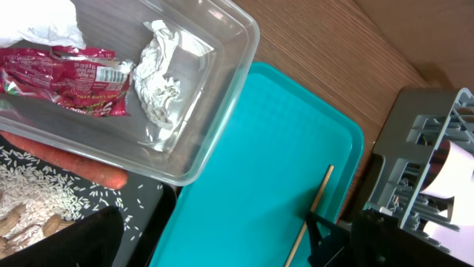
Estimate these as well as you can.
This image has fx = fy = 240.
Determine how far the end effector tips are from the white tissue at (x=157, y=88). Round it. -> Something like 23 centimeters.
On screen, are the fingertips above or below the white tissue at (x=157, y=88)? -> In the image, the fingertips are below the white tissue at (x=157, y=88).
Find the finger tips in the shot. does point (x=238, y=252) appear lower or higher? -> In the shot, point (x=238, y=252) appears lower than the finger tips.
